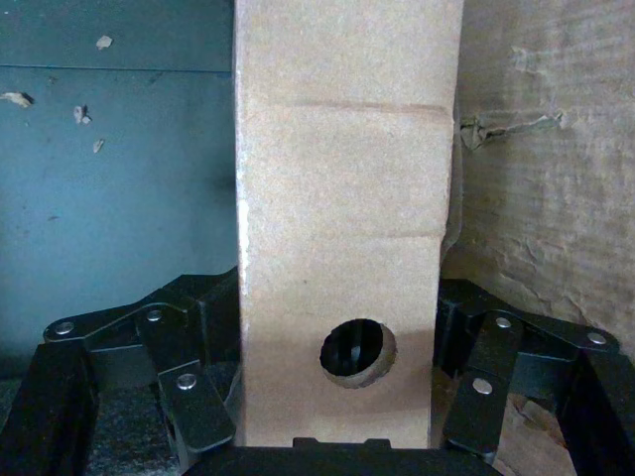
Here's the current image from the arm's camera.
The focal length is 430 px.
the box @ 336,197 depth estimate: 11.4 cm.
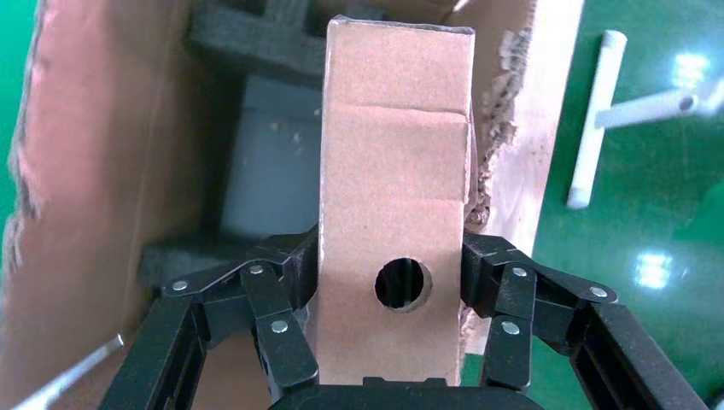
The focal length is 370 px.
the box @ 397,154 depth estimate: 12.8 cm.
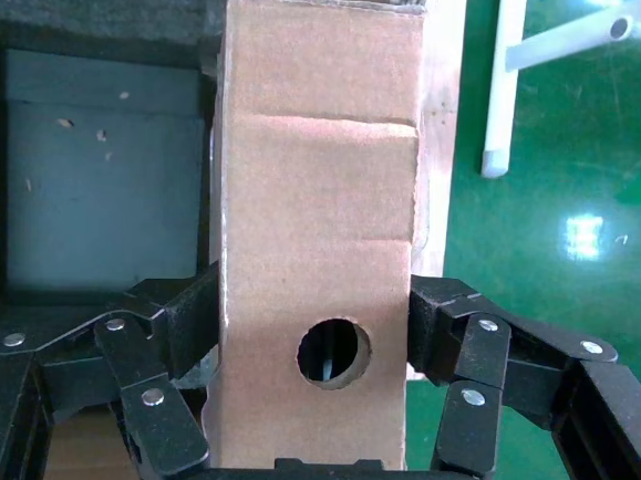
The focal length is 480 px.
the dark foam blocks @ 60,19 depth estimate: 31.3 cm.
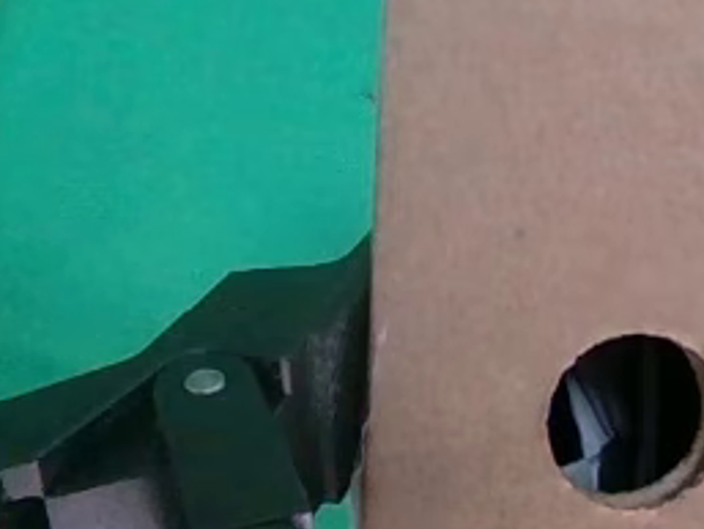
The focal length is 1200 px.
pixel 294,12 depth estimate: 59.3 cm.
